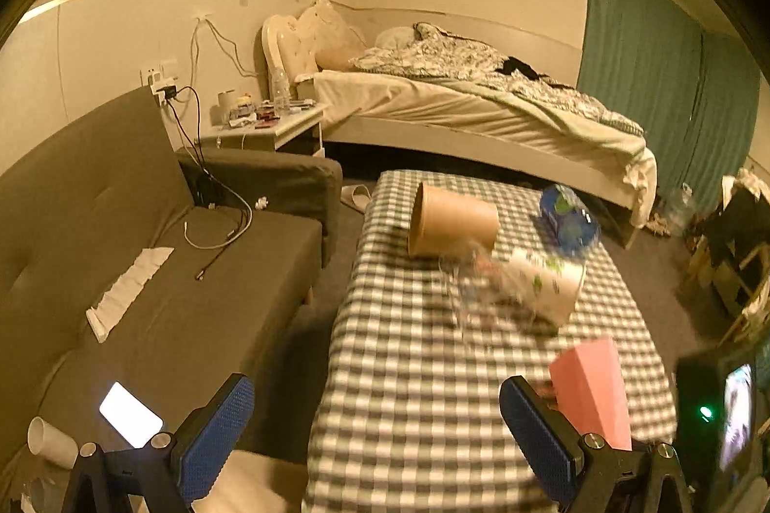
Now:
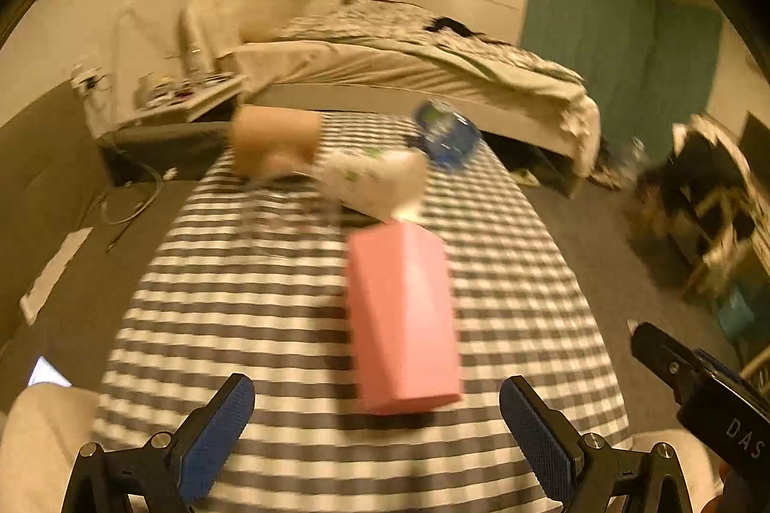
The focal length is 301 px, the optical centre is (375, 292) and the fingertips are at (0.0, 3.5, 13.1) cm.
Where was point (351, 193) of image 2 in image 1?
[536, 299]
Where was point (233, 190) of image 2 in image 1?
[404, 265]
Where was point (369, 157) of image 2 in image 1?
[549, 268]
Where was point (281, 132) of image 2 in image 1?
[469, 225]
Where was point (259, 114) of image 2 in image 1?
[444, 201]
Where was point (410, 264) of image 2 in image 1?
[616, 381]
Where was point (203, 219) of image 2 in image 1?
[387, 296]
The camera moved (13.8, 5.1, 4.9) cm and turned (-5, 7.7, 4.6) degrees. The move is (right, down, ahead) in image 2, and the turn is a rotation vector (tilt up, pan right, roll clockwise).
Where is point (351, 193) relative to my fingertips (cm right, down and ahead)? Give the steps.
Match in image 1: (536, 299)
Lens distortion: too large to triangulate
Depth ~ 23.5 cm
Right of the camera ~ -2.0 cm
Down from the camera ~ -8.1 cm
From the fingertips = (right, down, depth) - fingertips = (-2.0, -8.1, 23.5) - (0.0, 3.5, 13.1) = (-2.0, -11.6, 10.4) cm
Would the fingertips close on that exact spot? no
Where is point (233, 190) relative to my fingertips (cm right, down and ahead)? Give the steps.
Match in image 1: (404, 265)
Lens distortion: too large to triangulate
Depth ~ 28.3 cm
Right of the camera ~ -15.3 cm
Down from the camera ~ -11.0 cm
From the fingertips = (right, down, depth) - fingertips = (-15.3, -11.0, 28.3) - (0.0, 3.5, 13.1) = (-15.3, -14.5, 15.2) cm
Would the fingertips close on that exact spot? no
